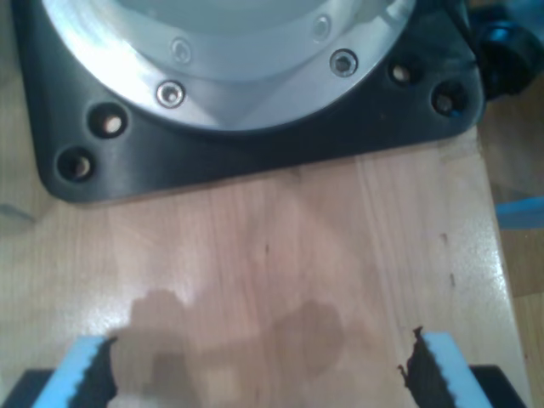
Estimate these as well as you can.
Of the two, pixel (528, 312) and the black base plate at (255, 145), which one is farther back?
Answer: Pixel (528, 312).
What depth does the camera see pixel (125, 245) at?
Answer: ~172mm.
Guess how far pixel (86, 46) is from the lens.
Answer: ~154mm.
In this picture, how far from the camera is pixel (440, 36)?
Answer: ~175mm.
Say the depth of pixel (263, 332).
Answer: ~172mm.
